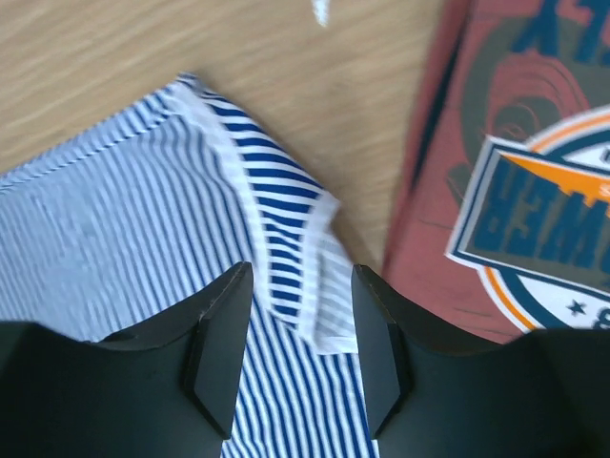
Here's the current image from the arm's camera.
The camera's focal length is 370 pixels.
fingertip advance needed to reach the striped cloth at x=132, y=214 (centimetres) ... 11.1
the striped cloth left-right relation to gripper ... left
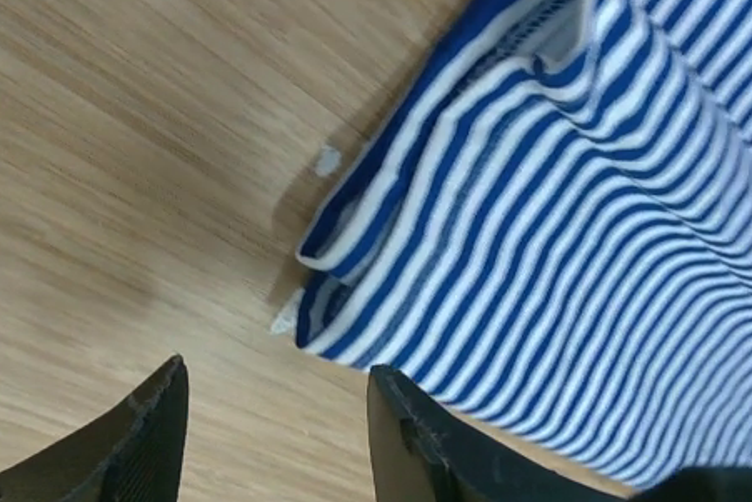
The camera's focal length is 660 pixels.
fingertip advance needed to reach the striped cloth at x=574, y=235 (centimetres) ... 5.5
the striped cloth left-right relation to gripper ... right
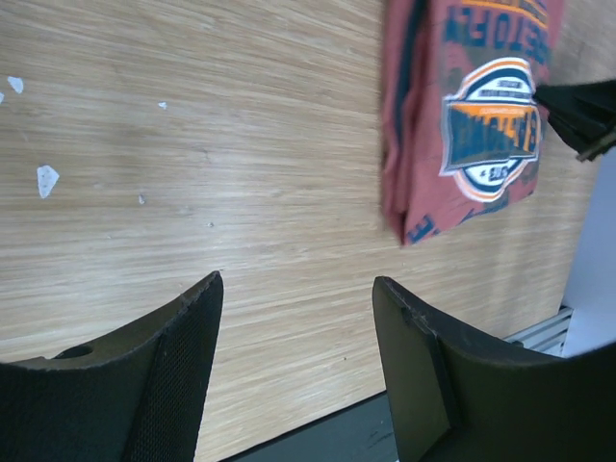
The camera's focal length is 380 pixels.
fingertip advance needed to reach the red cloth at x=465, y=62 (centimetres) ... 23.0
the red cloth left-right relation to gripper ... right
